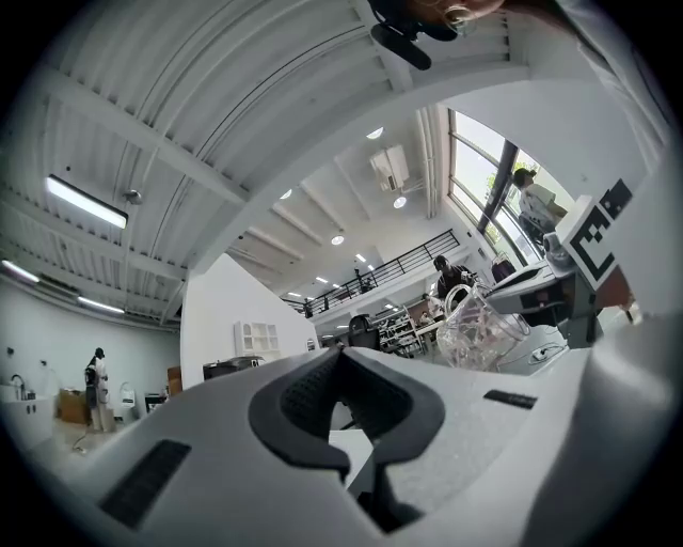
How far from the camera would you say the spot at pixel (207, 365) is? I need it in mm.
1503 millimetres

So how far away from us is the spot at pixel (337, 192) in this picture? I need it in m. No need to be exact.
5.89 metres

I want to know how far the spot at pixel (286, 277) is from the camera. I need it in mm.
8859 millimetres

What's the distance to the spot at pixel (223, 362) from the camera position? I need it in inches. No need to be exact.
59 inches

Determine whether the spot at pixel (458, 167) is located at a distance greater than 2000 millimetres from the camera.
yes

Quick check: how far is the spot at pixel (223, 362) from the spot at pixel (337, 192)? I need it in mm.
6150 millimetres

